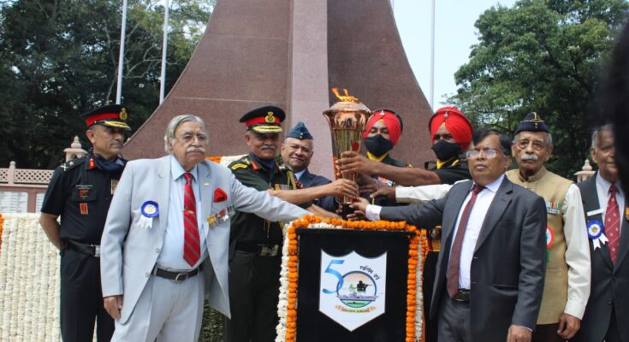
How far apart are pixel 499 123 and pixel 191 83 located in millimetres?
18904

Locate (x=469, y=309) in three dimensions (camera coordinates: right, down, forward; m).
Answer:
(0.75, 0.67, 2.94)

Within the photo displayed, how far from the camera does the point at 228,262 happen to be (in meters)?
3.51

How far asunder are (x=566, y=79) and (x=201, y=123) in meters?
22.7

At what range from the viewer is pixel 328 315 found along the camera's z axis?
3299 mm

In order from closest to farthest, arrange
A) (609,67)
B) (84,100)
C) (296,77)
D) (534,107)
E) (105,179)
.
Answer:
(609,67) → (105,179) → (296,77) → (534,107) → (84,100)

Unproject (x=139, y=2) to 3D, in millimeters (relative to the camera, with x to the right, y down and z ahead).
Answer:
(-8959, -8587, 30906)

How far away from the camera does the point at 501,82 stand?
24172 millimetres

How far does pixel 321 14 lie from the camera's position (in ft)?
31.0

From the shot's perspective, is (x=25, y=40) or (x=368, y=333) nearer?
(x=368, y=333)

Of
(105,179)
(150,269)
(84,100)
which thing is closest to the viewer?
(150,269)

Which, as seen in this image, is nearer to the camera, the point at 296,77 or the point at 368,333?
the point at 368,333

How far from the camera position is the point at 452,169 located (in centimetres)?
405

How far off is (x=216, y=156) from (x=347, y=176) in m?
5.99

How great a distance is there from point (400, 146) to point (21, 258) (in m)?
6.55

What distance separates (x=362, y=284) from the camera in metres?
3.32

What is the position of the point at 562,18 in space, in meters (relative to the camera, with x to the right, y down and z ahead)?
(10.04, -6.18, 24.48)

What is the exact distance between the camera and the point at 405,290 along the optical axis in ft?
11.0

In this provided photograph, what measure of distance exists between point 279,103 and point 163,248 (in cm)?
679

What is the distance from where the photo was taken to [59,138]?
27906 mm

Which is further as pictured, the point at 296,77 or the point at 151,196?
the point at 296,77

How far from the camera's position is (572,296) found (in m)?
3.23

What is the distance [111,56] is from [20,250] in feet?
89.7
